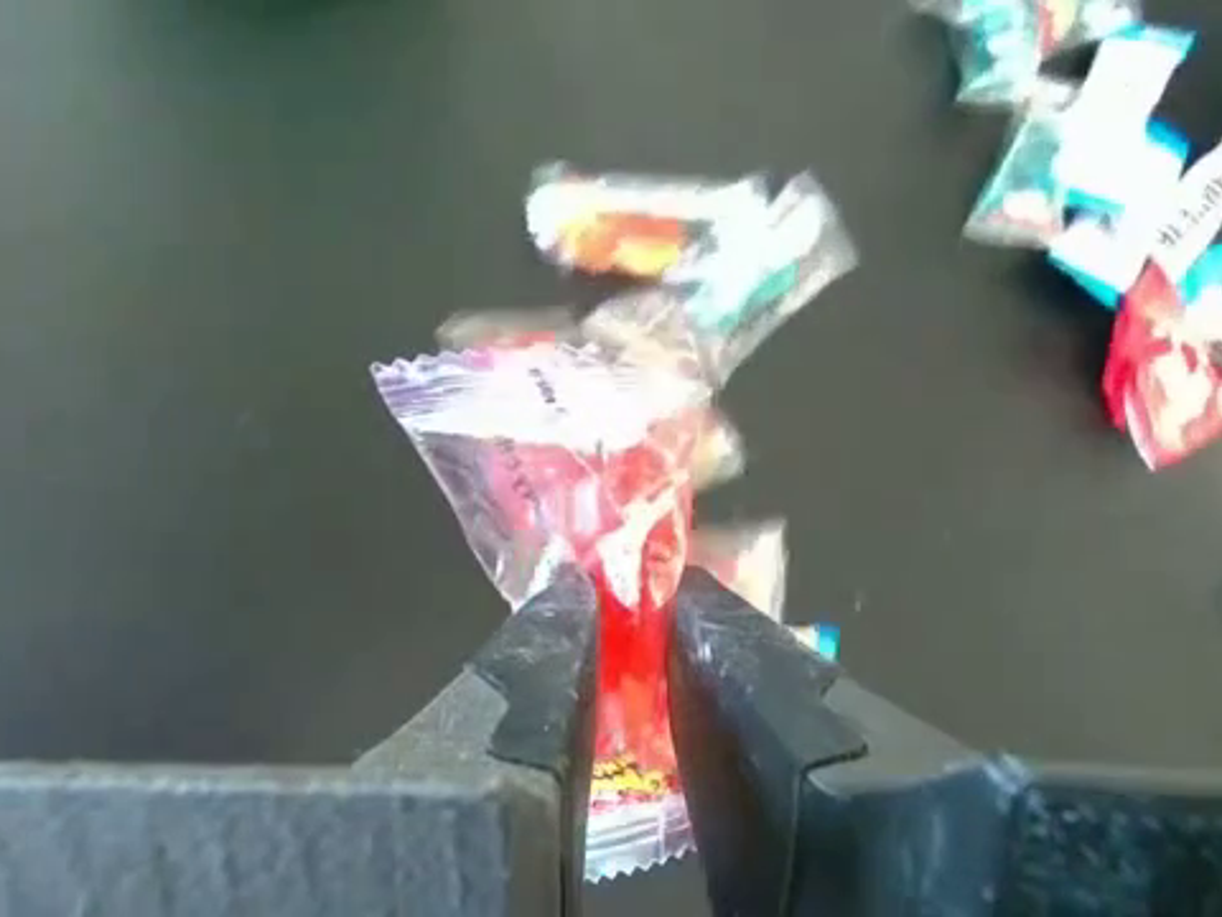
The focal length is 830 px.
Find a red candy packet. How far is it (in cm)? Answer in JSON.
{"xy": [1174, 398], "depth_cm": 31.8}
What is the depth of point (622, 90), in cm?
27.0
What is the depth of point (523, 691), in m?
0.070
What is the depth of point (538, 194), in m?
0.257
